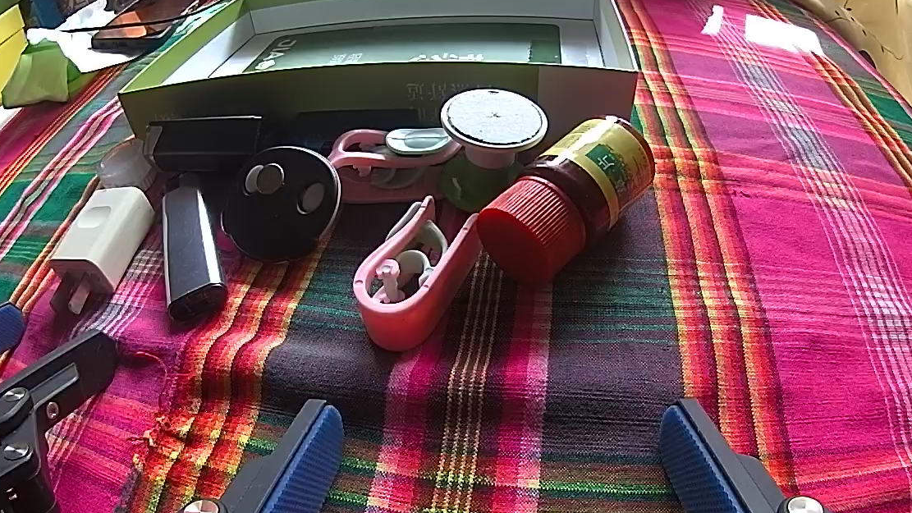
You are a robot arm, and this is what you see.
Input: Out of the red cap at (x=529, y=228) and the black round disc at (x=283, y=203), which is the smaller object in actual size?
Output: the red cap
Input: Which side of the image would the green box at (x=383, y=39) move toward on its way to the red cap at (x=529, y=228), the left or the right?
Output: right
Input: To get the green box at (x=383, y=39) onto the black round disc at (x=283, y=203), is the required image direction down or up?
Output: down
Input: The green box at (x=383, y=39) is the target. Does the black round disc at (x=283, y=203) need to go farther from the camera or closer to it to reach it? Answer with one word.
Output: farther
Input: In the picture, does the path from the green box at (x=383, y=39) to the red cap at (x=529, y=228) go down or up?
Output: down
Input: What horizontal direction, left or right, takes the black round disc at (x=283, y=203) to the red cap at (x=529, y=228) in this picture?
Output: right
